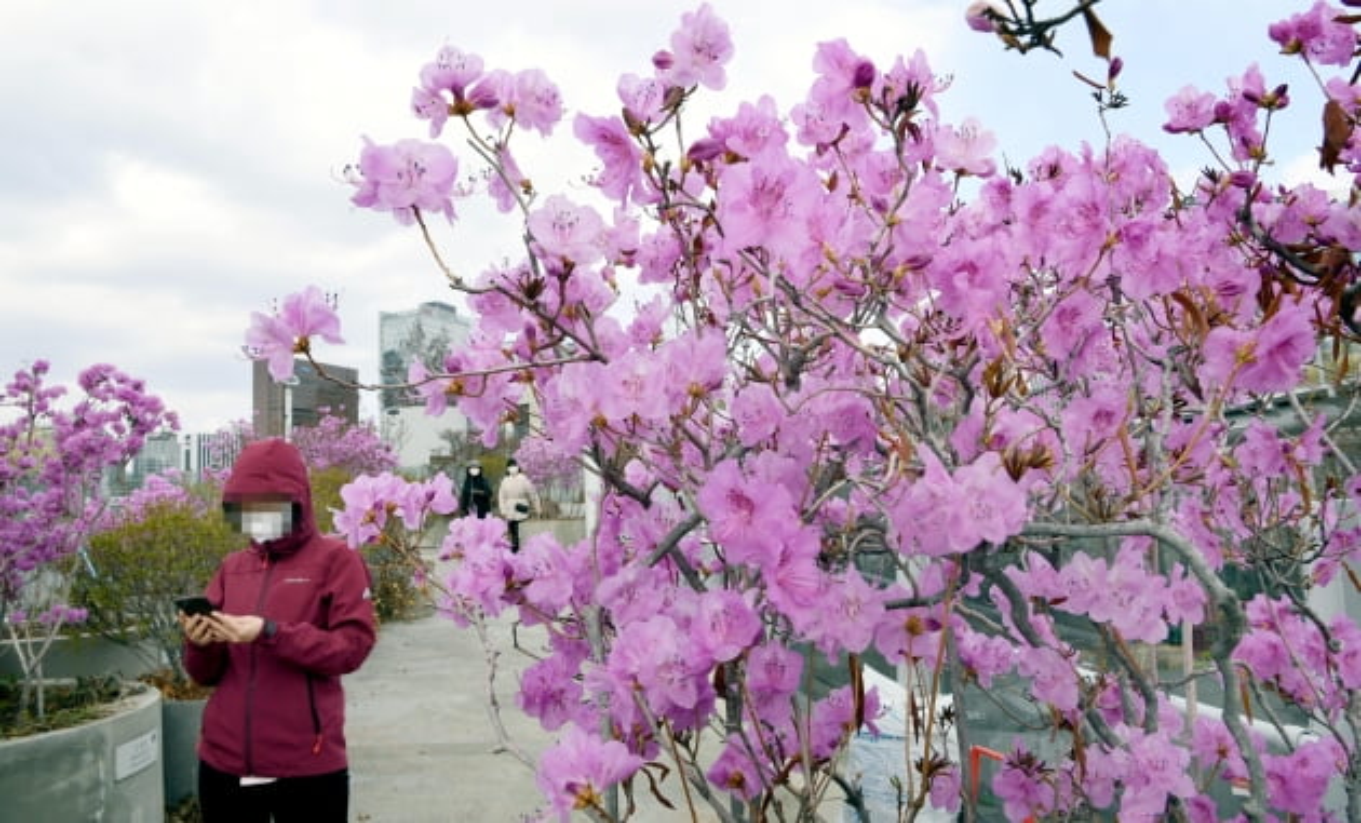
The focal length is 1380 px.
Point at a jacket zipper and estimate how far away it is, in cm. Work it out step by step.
Position in the image: (251, 677)
Edge pixels: (247, 774), (266, 554)
Size in the image = sqrt((266 - 247)**2 + (774 - 554)**2) = 221 px
Actual size ~ 56.5 cm
Distance = focal length * actual size / size in the image = 1380 * 56.5 / 221 = 352.8 cm
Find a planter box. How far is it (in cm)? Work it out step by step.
Position in the image: (182, 748)
Edge pixels: (178, 804), (184, 700)
Size in the image = sqrt((184 - 178)**2 + (804 - 700)**2) = 104 px
Actual size ~ 37.4 cm
Distance = focal length * actual size / size in the image = 1380 * 37.4 / 104 = 496.3 cm
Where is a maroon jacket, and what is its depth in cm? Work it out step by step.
Position in the image: (301, 642)
Edge pixels: (275, 776), (292, 448)
Size in the image = sqrt((292 - 275)**2 + (776 - 448)**2) = 328 px
Actual size ~ 83.0 cm
Distance = focal length * actual size / size in the image = 1380 * 83.0 / 328 = 349.2 cm
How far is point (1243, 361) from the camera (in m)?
2.392
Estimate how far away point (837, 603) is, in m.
2.339
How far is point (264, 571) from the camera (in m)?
3.550
